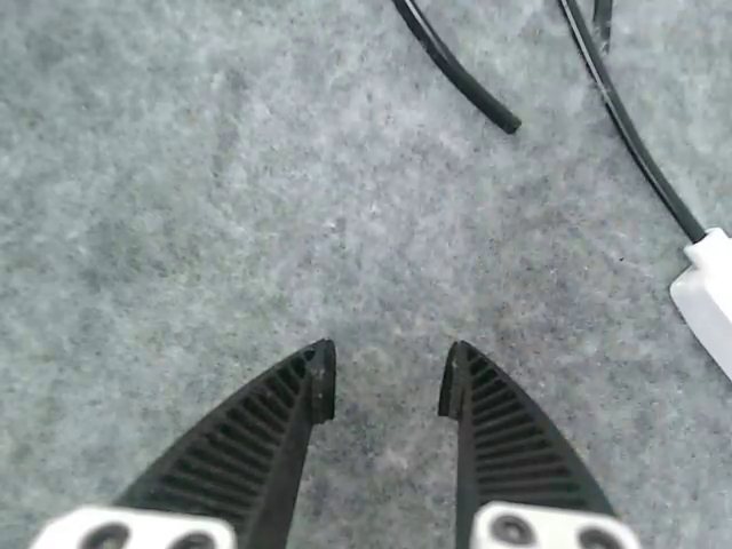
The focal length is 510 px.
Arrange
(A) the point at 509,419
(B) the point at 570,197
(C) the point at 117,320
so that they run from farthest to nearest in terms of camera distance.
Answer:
(B) the point at 570,197 → (C) the point at 117,320 → (A) the point at 509,419

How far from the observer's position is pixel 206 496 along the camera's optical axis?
8.1cm

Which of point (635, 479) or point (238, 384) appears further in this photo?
point (635, 479)

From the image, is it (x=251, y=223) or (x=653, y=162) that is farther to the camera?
(x=653, y=162)

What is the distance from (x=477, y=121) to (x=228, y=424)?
4.07 inches

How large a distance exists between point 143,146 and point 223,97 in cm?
2.3

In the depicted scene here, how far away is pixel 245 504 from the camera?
3.19 inches

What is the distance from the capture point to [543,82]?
151 millimetres

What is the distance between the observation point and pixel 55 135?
12.1 centimetres

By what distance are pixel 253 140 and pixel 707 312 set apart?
139mm

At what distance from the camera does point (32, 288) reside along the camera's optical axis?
11.9cm

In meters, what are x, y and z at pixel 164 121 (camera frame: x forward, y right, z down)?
(0.126, -0.052, -0.037)

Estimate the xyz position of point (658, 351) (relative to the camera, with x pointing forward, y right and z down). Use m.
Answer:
(0.156, 0.085, 0.023)

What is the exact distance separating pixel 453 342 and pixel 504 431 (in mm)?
43

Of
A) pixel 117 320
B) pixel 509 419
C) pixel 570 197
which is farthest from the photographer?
pixel 570 197

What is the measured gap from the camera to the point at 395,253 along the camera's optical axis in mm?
139

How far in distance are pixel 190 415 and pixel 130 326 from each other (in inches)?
1.01

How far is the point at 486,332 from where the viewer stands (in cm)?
14.4

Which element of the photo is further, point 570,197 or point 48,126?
point 570,197

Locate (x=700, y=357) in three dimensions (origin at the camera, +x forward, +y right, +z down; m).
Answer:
(0.160, 0.100, 0.025)

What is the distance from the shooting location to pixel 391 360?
0.449 ft

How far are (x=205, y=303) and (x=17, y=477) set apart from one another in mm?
56

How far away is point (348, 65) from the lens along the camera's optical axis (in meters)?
0.138
